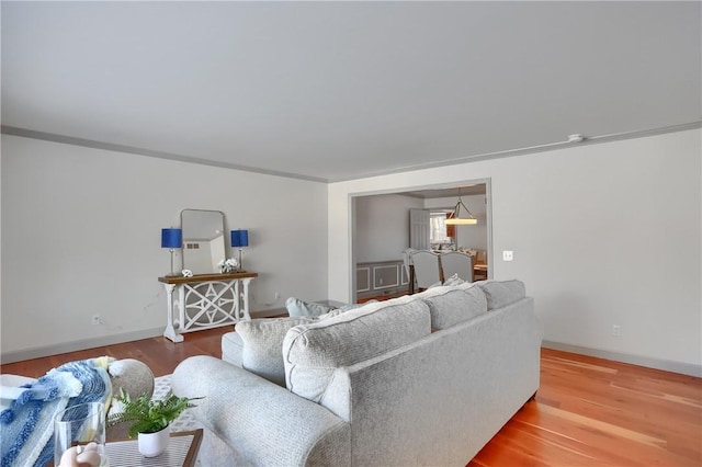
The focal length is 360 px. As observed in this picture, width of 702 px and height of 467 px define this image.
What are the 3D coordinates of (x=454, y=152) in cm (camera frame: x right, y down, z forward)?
(131, -102, 459)

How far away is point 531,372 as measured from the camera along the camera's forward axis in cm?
269

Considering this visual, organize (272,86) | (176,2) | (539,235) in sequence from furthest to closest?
1. (539,235)
2. (272,86)
3. (176,2)

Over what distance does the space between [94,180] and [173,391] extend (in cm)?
342

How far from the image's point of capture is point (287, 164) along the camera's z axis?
5.34 m

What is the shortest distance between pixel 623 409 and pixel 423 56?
2895mm

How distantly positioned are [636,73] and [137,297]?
5.28 m

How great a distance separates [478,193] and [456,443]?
276 inches

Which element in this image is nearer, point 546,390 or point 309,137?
point 546,390

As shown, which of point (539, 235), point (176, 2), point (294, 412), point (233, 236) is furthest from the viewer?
point (233, 236)

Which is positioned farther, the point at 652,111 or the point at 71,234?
the point at 71,234

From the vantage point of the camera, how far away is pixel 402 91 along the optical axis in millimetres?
2705

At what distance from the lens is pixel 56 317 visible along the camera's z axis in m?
3.86

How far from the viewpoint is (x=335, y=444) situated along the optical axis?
1121 millimetres

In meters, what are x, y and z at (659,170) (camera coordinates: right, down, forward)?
(3.02, -0.62, 3.54)

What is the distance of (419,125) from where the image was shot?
11.5 ft

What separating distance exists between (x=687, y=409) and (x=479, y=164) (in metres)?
3.17

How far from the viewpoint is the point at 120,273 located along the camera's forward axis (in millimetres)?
4289

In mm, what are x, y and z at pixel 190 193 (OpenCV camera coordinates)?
(-2181, -543, 4910)

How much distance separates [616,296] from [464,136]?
7.59ft

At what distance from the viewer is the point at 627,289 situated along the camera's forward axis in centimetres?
372

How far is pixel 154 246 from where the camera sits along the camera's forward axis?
15.0ft

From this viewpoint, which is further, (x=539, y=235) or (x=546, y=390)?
(x=539, y=235)
